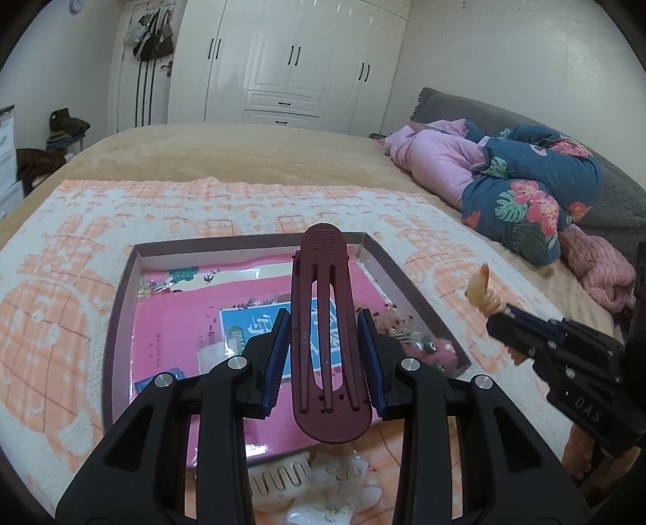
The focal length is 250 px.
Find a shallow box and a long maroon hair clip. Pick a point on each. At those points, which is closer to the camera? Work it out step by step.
Shallow box: at (117, 315), depth ≈ 15.7 cm
Long maroon hair clip: at (325, 323), depth ≈ 11.0 cm
Compare the depths: 11.0 < 15.7
Closer to the camera: long maroon hair clip
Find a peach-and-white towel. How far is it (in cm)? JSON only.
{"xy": [242, 206], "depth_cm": 40.2}
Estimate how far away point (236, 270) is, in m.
0.280
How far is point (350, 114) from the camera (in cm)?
244.0
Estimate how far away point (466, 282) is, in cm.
36.5
